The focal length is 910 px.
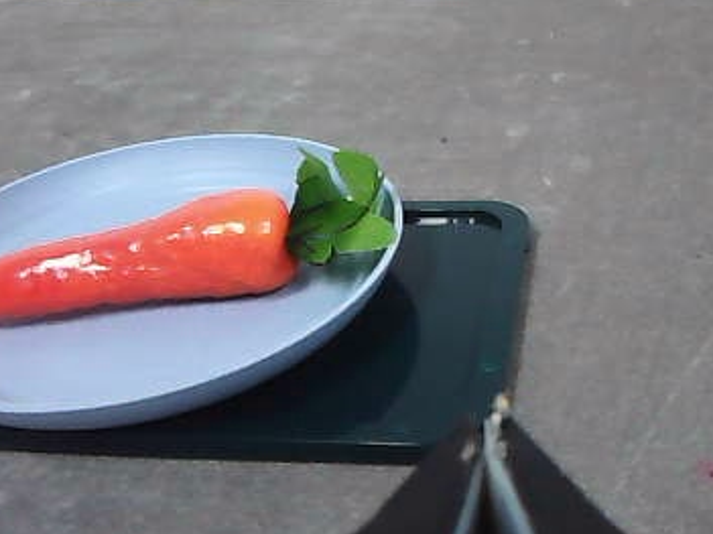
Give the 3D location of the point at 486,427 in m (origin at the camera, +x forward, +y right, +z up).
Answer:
(0.128, 0.018, -0.023)

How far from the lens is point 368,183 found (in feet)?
1.190

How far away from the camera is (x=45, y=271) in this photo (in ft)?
1.203

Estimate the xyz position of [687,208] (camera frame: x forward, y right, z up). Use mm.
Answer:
(411, 154, 28)

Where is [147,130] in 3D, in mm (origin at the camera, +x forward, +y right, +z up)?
(560, -121, 80)

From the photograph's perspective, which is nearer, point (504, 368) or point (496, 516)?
point (496, 516)

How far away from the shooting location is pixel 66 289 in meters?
0.366

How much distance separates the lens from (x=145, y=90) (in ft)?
2.021

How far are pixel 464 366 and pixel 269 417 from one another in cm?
7.0

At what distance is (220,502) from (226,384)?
0.037 meters

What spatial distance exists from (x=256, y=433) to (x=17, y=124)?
1.160ft

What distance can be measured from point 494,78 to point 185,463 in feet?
1.143

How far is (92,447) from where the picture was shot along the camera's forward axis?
12.86 inches

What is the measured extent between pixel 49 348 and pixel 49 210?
0.091 meters

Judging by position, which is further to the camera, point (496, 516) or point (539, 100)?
point (539, 100)

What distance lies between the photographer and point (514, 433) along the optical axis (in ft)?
0.394

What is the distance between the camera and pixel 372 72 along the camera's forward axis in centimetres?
60.3

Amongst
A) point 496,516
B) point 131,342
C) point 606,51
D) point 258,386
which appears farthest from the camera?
point 606,51

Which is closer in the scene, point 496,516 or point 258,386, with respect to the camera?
point 496,516

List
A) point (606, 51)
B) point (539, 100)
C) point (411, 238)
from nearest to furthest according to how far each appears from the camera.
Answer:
point (411, 238) → point (539, 100) → point (606, 51)

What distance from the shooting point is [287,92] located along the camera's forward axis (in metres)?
0.591

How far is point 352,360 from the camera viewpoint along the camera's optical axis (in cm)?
34.2

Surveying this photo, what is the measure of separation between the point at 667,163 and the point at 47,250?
289 mm
